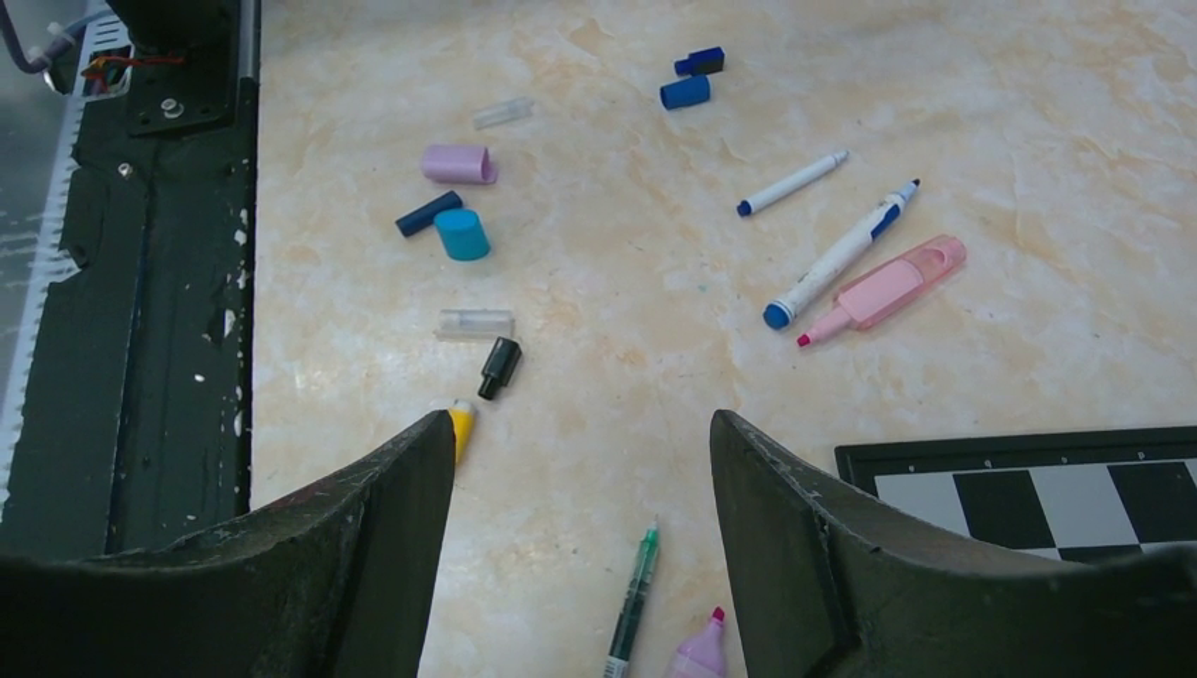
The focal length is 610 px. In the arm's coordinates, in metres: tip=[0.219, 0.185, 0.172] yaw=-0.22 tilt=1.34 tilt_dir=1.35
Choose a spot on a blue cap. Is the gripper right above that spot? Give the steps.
Blue cap: pixel (683, 92)
Going straight down, the gripper lands at: (592, 540)
Gap right in the image ≈ 0.061 m
Gap up in the image ≈ 0.282 m
Image right, in the arm's axes = (cos(yaw), sin(yaw)) = (cos(-0.22), sin(-0.22)) = (0.976, -0.218)
Image up, in the arm's axes = (-sin(yaw), cos(yaw)) = (0.218, 0.976)
Move = gap right × image right + gap up × image up = 0.061 × (0.976, -0.218) + 0.282 × (0.218, 0.976) = (0.121, 0.262) m
New position = tip + move = (0.219, 0.185) + (0.121, 0.262) = (0.340, 0.447) m
Length of the move = √(0.121² + 0.262²) = 0.289 m
Lined up (within 0.02 m)? 0.289 ≥ 0.02, so no
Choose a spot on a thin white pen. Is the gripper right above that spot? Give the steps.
Thin white pen: pixel (812, 173)
Going straight down, the gripper lands at: (592, 540)
Gap right in the image ≈ 0.136 m
Gap up in the image ≈ 0.216 m
Image right, in the arm's axes = (cos(yaw), sin(yaw)) = (cos(-0.22), sin(-0.22)) = (0.976, -0.218)
Image up, in the arm's axes = (-sin(yaw), cos(yaw)) = (0.218, 0.976)
Move = gap right × image right + gap up × image up = 0.136 × (0.976, -0.218) + 0.216 × (0.218, 0.976) = (0.180, 0.181) m
New position = tip + move = (0.219, 0.185) + (0.180, 0.181) = (0.399, 0.366) m
Length of the move = √(0.180² + 0.181²) = 0.255 m
Lined up (within 0.02 m)? 0.255 ≥ 0.02, so no
